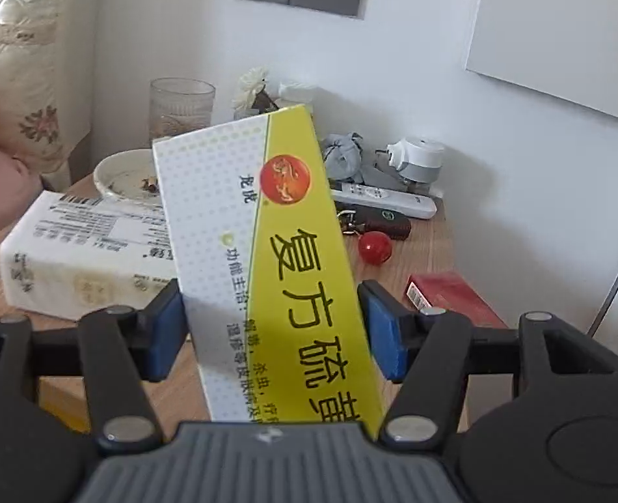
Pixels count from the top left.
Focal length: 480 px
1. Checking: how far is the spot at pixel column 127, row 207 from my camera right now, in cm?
approximately 32.3cm
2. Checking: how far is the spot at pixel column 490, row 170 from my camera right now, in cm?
approximately 57.6cm
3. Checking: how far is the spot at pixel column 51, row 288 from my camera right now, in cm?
approximately 27.1cm
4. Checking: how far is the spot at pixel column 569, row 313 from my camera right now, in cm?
approximately 65.1cm
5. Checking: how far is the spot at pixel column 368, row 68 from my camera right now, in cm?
approximately 54.6cm
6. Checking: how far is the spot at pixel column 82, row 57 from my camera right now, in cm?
approximately 55.8cm
